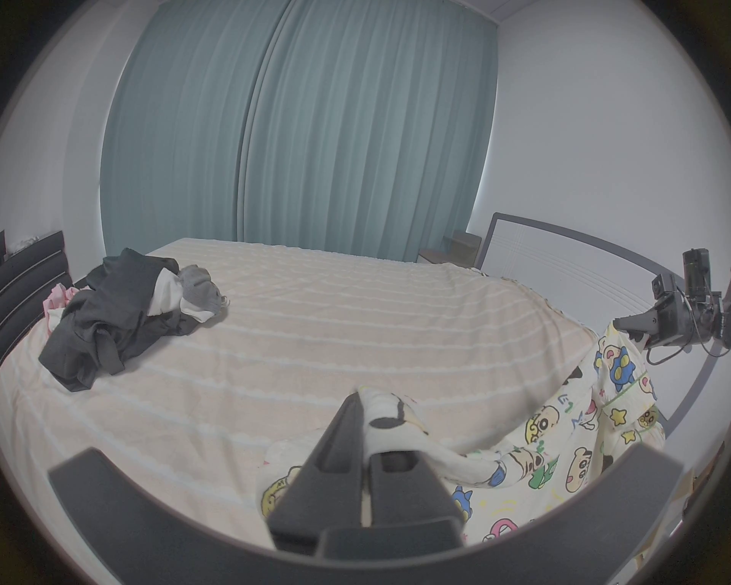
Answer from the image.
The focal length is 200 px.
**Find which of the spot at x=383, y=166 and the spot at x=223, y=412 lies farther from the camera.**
spot at x=383, y=166

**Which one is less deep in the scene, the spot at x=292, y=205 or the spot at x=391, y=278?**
spot at x=391, y=278

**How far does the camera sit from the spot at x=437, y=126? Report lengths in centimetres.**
111

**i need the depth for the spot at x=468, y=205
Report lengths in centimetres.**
142

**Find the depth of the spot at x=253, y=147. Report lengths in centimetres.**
98

